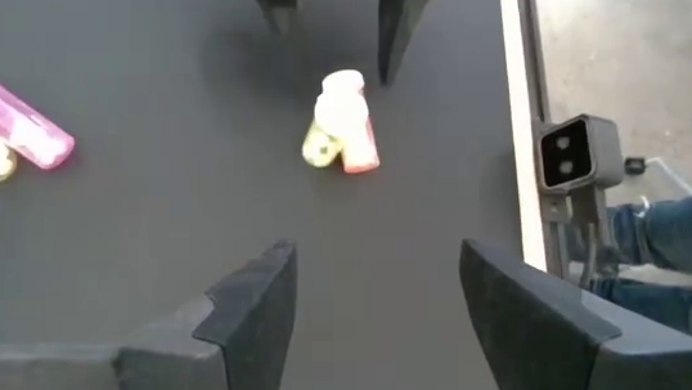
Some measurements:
**Question:** In the actual world, pixel x=591, y=39 is how far from pixel x=153, y=261?
**Answer:** roughly 169.3 cm

**Question:** In the actual world, pixel x=558, y=379 is how far from pixel x=513, y=179?
**Answer:** roughly 26.1 cm

**Question:** In the actual world, pixel x=201, y=71 is how far from pixel x=449, y=95?
**Answer:** roughly 17.7 cm

**Question:** i need the depth for pixel x=201, y=71
**Answer:** It's about 26.5 cm away.

**Question:** Can you tell if pixel x=591, y=39 is closer to the camera than pixel x=513, y=179?
**Answer:** no

**Question:** Which is farther away in this picture, pixel x=558, y=379 or pixel x=153, y=261?
**Answer:** Pixel x=153, y=261.

